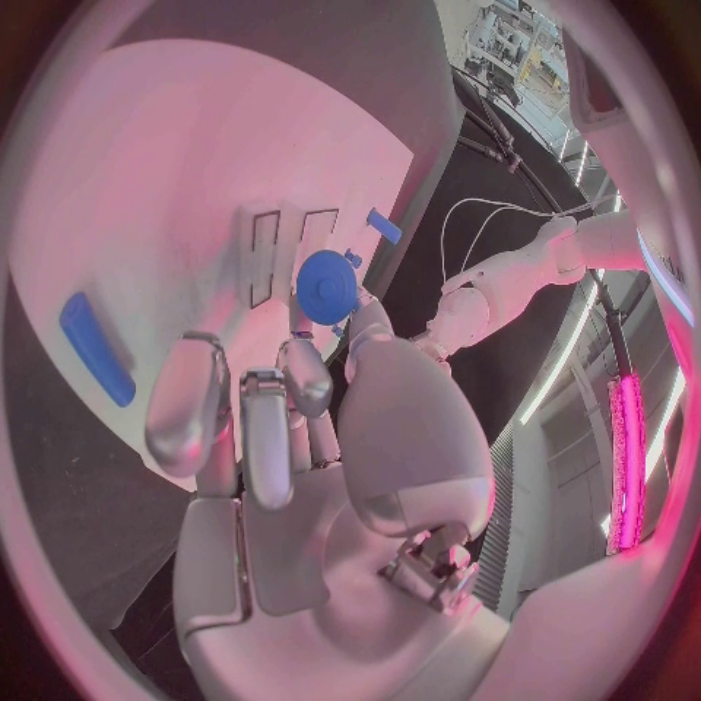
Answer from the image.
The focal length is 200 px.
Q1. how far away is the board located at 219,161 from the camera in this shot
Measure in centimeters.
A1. 6.4 cm.

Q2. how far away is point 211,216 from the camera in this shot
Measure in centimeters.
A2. 7.7 cm.

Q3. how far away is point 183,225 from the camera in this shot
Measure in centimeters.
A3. 6.6 cm.

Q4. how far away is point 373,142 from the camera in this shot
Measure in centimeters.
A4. 14.8 cm.

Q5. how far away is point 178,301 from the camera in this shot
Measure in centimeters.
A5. 8.4 cm.

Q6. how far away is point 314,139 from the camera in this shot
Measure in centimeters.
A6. 10.1 cm.

